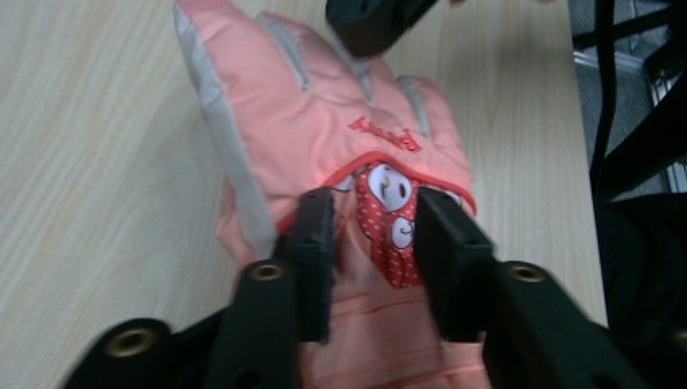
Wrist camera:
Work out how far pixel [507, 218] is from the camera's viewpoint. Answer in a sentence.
The depth is 20.6 centimeters.
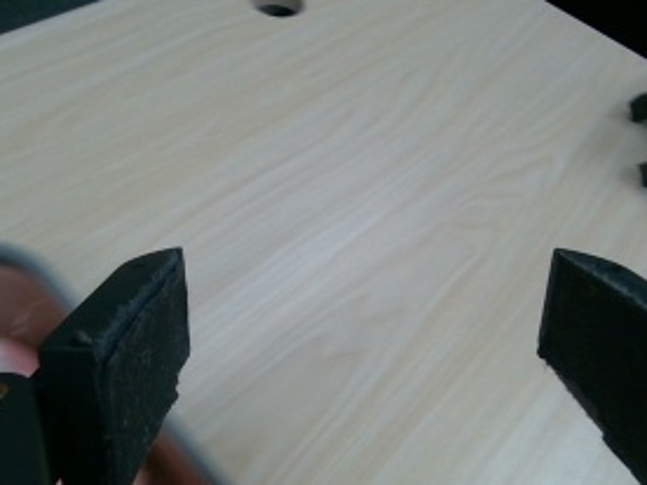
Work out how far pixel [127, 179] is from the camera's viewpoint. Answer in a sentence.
The depth is 33.2 centimeters.
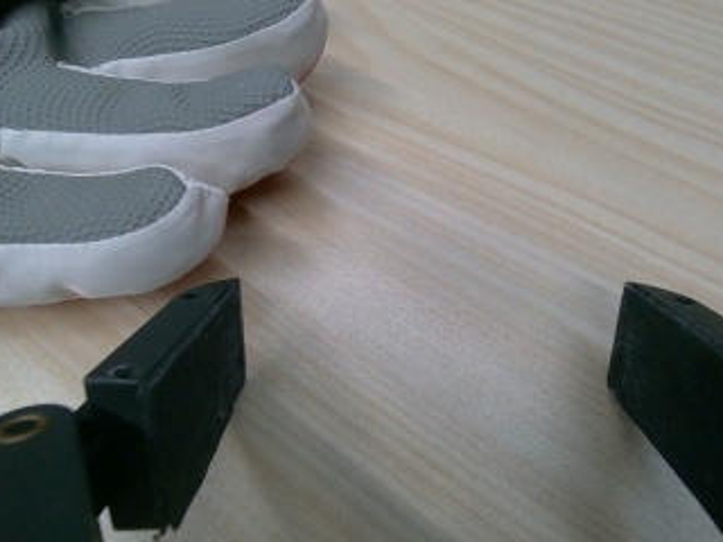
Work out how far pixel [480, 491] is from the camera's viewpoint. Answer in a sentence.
The depth is 9.4 centimeters.
